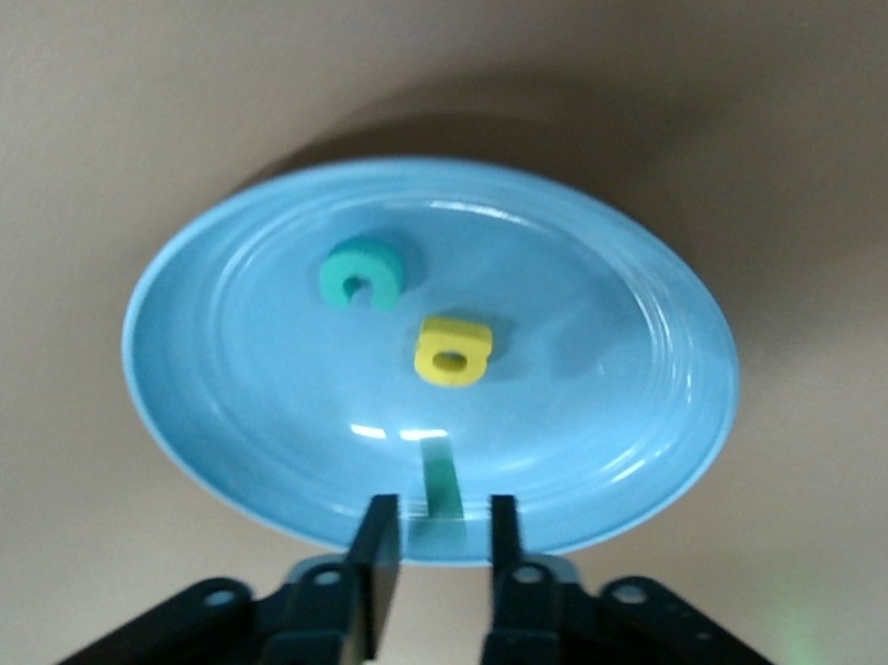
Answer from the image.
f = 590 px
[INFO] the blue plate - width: 18.8 cm
